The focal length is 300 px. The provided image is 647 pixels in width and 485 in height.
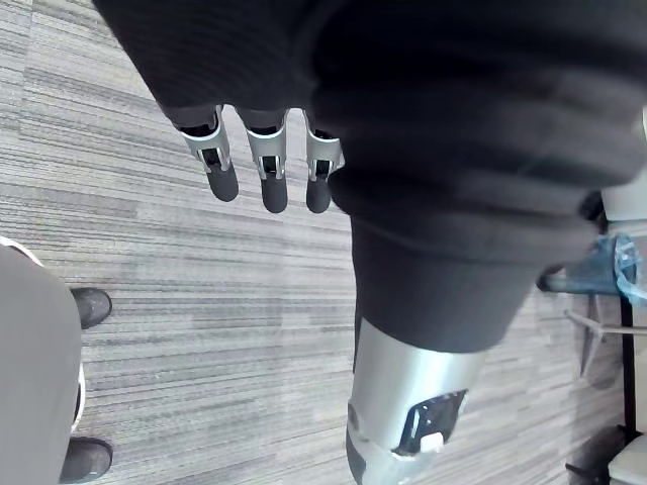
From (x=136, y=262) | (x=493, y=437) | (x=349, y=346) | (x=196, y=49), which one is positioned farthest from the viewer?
(x=493, y=437)

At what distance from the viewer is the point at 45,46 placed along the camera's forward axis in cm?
50.2

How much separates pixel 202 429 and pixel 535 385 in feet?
4.134

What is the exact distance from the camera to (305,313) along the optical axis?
69.2 cm

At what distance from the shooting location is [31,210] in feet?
1.573

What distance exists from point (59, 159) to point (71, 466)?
486mm

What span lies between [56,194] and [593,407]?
2.218 metres

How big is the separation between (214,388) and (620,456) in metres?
1.815

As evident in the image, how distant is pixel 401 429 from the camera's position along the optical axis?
0.075 m

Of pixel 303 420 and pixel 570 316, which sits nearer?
pixel 303 420

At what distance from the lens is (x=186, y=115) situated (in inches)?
4.40

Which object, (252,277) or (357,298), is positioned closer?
(357,298)

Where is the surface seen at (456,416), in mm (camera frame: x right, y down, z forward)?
(33, 43, 80)

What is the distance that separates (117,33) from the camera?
68mm

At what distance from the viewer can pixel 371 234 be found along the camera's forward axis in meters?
0.065

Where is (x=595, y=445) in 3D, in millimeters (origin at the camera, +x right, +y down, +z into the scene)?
(1320, 963, 1502)

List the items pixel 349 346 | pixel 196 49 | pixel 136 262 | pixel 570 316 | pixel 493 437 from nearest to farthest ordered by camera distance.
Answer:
pixel 196 49, pixel 136 262, pixel 349 346, pixel 493 437, pixel 570 316

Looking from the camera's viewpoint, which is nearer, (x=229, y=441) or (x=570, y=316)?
(x=229, y=441)

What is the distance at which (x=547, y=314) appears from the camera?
52.53 inches

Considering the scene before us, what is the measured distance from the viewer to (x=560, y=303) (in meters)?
1.414

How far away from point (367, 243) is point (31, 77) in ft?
2.324

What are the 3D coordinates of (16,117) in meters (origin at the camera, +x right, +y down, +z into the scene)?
(-0.497, -0.212, 0.478)

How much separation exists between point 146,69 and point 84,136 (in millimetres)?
594
